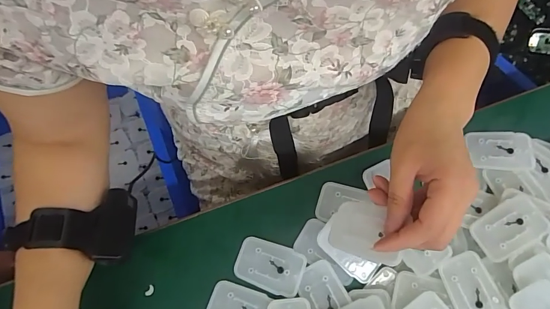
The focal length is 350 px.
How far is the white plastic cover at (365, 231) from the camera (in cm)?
29.0
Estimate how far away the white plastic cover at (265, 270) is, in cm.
36.0
